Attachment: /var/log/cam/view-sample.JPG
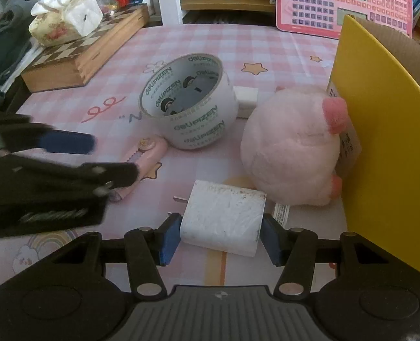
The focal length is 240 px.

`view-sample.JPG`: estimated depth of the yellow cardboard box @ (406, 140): 96mm.
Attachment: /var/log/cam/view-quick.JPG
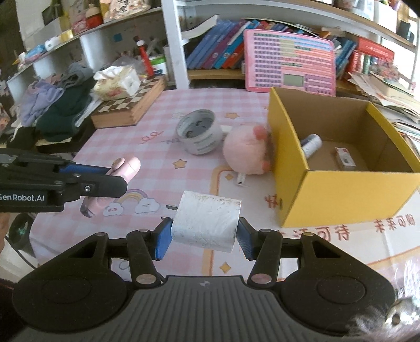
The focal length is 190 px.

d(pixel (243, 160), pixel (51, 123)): 589mm.
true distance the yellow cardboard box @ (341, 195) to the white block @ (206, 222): 175mm.
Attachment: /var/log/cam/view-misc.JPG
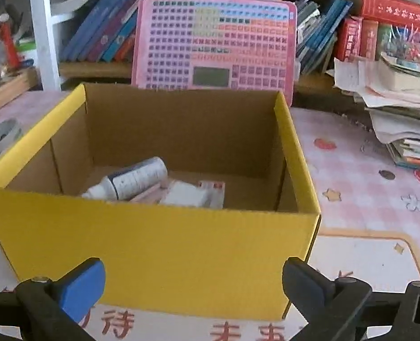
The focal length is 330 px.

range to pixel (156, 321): 254mm.
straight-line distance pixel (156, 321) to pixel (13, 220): 140mm.
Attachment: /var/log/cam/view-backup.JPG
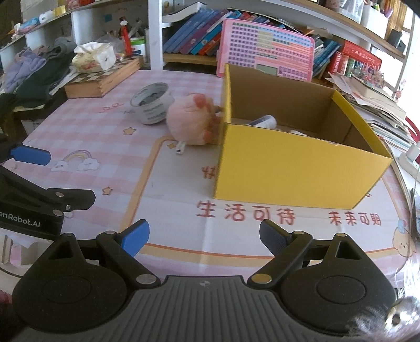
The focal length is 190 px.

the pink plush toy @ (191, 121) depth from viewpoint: 292mm.
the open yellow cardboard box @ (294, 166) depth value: 202mm.
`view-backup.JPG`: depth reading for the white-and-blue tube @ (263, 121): 339mm.
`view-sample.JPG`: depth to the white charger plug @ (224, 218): 142mm.
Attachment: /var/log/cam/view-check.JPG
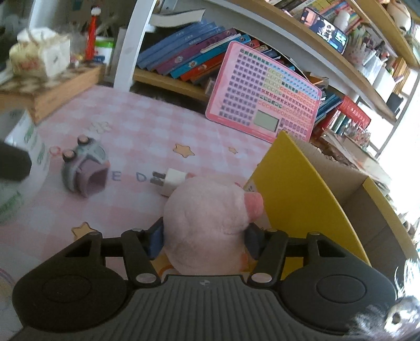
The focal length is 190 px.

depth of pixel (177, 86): 452mm.
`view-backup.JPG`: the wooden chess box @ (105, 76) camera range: 450mm.
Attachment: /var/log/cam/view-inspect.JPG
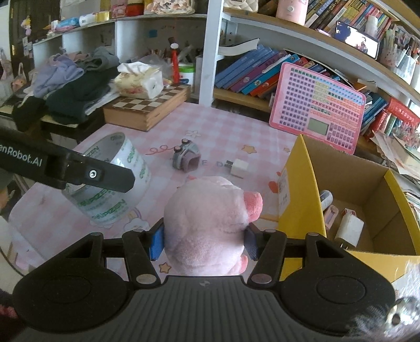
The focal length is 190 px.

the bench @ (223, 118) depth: 564mm.
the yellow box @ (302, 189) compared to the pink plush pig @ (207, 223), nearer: The pink plush pig.
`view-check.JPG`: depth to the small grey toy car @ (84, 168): 164mm.
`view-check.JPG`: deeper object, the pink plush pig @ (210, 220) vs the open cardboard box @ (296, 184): The open cardboard box.
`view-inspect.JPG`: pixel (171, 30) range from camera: 734mm.
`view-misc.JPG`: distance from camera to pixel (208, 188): 380mm.
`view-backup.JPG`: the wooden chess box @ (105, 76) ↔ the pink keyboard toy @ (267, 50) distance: 503mm.
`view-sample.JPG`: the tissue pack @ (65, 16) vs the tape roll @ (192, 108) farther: The tissue pack.
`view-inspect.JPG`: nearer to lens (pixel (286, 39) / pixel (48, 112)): Pixel (48, 112).
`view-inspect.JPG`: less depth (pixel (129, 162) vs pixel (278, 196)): Pixel (129, 162).
